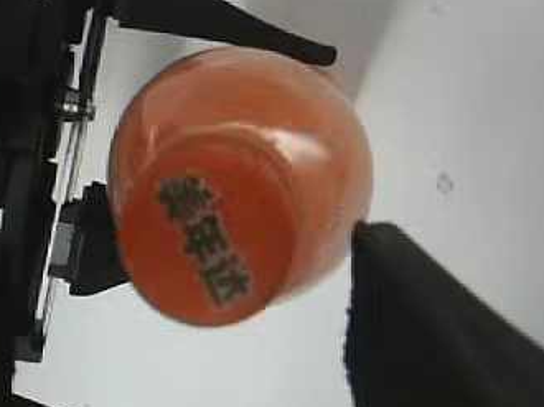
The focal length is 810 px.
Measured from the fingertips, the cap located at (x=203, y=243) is 0.009 meters away.
